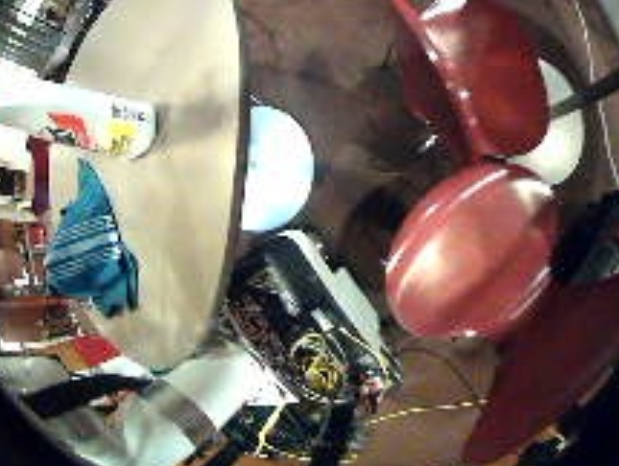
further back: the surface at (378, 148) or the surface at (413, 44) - The surface at (378, 148).
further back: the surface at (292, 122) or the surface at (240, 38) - The surface at (292, 122).
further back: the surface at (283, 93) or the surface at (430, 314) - The surface at (283, 93).
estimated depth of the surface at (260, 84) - 37 inches.
